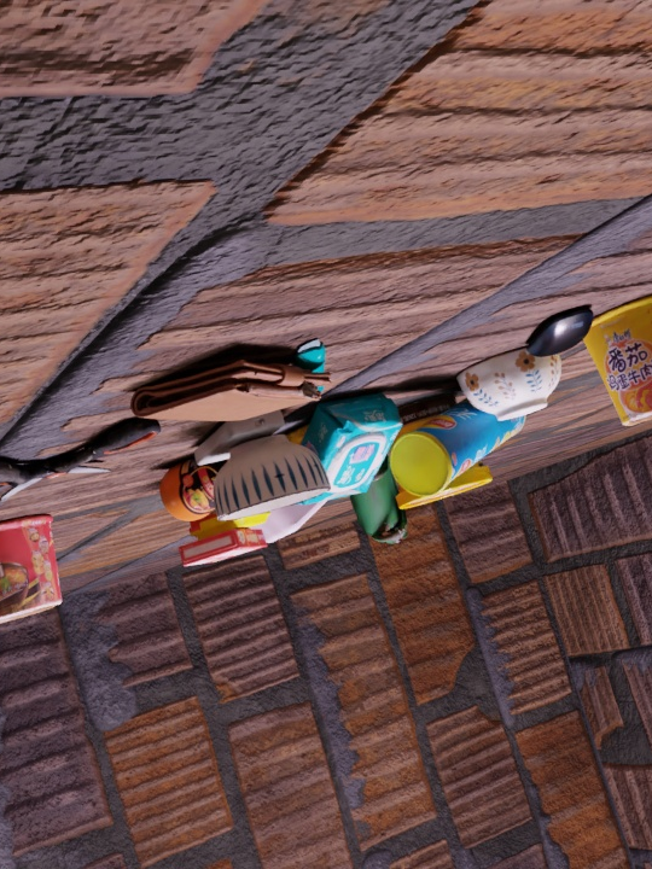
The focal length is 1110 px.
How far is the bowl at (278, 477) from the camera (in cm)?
109.4
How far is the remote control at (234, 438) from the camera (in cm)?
110.8
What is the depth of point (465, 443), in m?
1.202
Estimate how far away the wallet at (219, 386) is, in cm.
85.2
